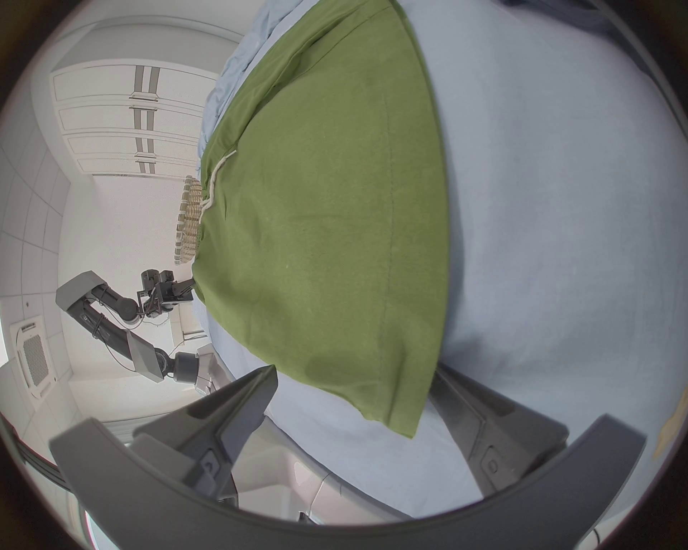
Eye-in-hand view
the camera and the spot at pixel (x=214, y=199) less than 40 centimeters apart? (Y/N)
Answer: Y.
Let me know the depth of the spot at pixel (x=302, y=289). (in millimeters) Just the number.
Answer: 115
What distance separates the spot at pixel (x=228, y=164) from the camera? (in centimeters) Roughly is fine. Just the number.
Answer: 21
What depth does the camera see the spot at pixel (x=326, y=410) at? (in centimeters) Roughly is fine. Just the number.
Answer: 11
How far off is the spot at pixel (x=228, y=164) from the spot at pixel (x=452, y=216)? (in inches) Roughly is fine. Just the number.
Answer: 11
